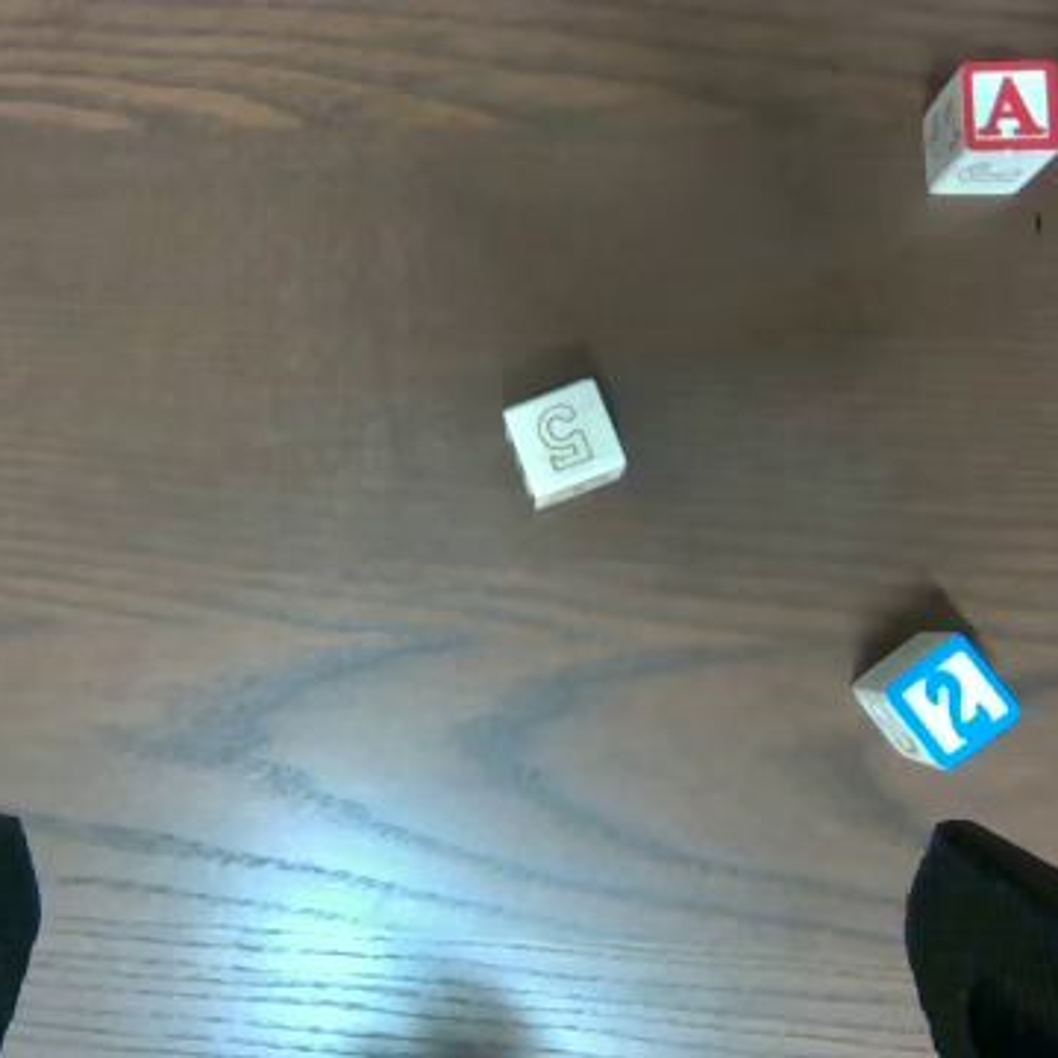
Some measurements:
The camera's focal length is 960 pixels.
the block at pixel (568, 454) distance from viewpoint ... 29.2 cm
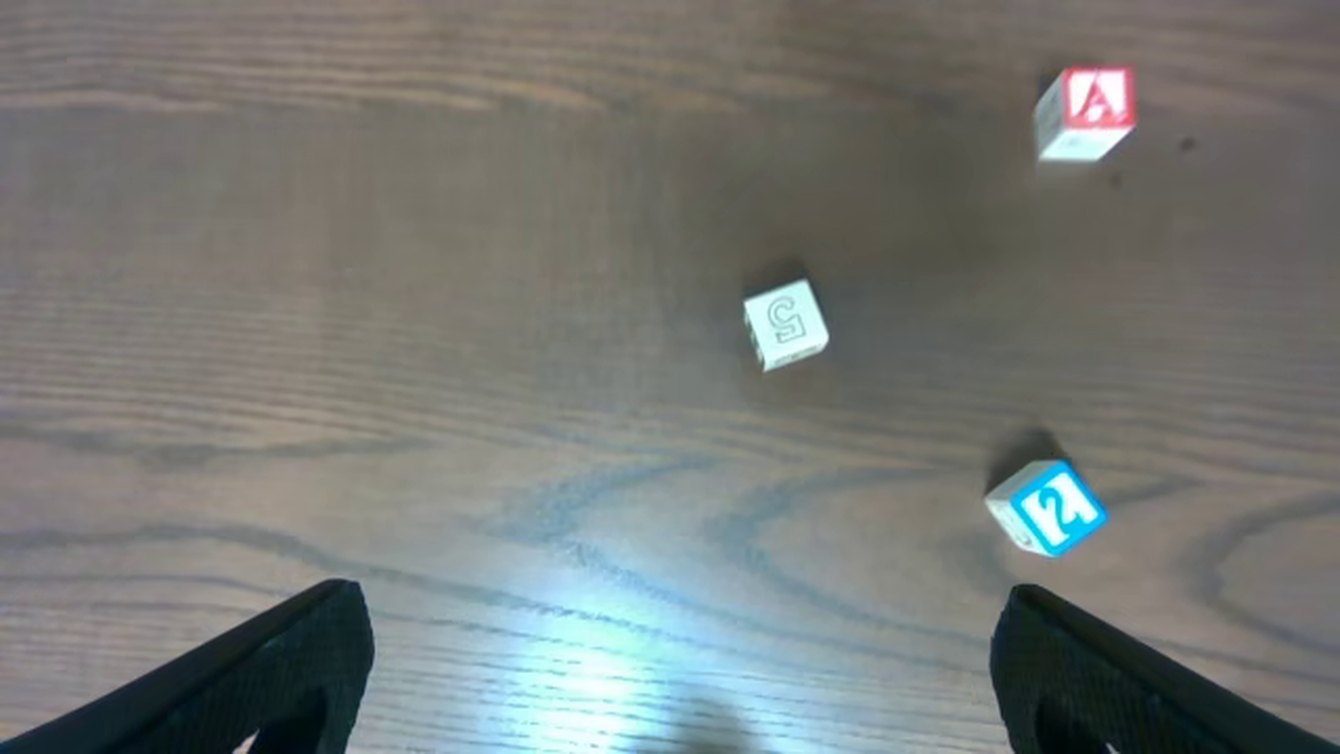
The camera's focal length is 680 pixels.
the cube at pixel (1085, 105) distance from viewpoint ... 30.4 cm
